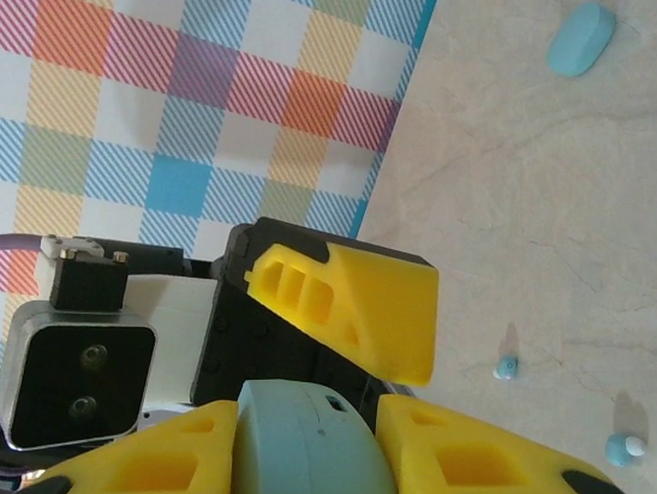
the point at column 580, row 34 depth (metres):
0.41
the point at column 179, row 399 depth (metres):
0.18
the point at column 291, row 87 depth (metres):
0.72
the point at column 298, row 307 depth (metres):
0.13
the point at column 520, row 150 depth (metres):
0.49
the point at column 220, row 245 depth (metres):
0.78
